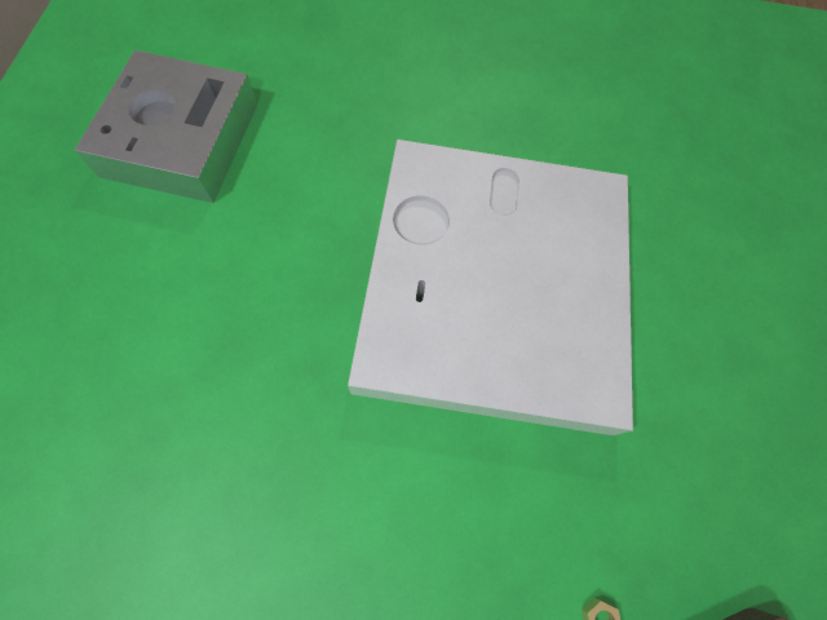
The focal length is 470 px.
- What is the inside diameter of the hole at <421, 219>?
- Approximately 4 cm.
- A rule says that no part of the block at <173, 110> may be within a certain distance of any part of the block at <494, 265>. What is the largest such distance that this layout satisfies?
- Approximately 13 cm.
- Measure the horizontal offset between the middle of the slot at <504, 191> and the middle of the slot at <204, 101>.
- Approximately 25 cm.
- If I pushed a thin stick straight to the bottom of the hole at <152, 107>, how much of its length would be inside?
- Approximately 1 cm.
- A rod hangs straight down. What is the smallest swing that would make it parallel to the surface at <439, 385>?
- Approximately 90°.
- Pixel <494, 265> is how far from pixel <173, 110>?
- Approximately 29 cm.
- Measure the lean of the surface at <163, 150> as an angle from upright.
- Approximately 90°.
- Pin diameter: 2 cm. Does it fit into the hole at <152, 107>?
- Yes.
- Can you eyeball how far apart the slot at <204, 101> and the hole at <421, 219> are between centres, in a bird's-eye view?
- Approximately 20 cm.
